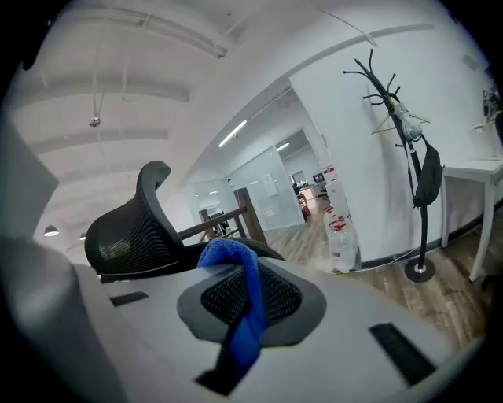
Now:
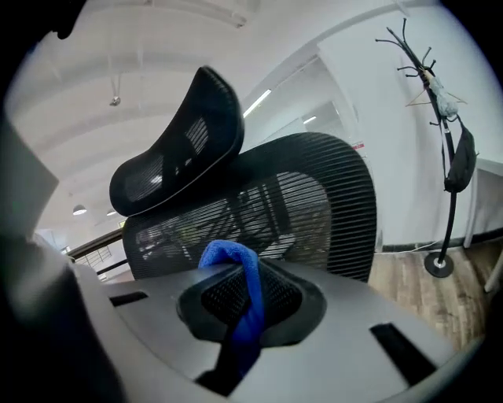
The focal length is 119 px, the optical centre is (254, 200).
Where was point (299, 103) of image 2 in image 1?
[273, 132]
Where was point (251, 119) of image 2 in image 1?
[228, 148]
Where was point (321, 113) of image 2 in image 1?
[293, 140]
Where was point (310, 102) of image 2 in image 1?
[283, 131]
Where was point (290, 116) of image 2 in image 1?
[264, 145]
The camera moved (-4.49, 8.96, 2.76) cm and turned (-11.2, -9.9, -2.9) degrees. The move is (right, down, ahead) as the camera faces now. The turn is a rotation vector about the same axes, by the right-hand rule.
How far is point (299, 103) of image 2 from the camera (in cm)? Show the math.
Same point in image 1: (273, 132)
Lens distortion: too large to triangulate
Estimated depth ≈ 250.5 cm
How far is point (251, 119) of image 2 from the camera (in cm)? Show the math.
Same point in image 1: (228, 148)
Lens distortion: too large to triangulate
Estimated depth ≈ 340.9 cm
